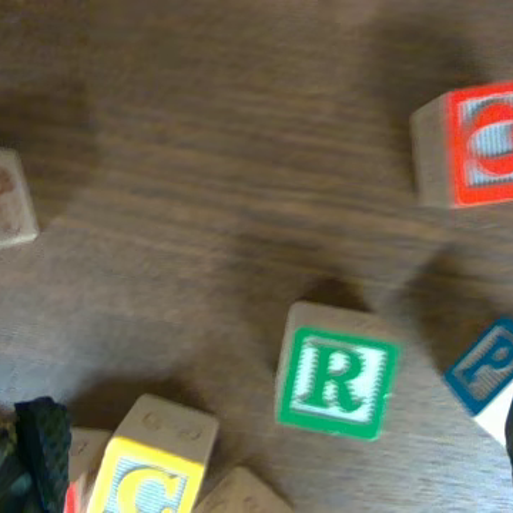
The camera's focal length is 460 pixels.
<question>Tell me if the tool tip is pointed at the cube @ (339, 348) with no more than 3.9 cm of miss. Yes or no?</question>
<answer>Yes.</answer>
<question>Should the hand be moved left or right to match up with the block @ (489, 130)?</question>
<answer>Right.</answer>
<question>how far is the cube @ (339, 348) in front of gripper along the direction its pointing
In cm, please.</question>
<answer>3.5 cm.</answer>
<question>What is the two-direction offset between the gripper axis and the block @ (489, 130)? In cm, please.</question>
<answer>5.7 cm right, 4.9 cm up.</answer>
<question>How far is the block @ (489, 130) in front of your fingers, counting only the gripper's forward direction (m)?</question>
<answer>0.050 m.</answer>
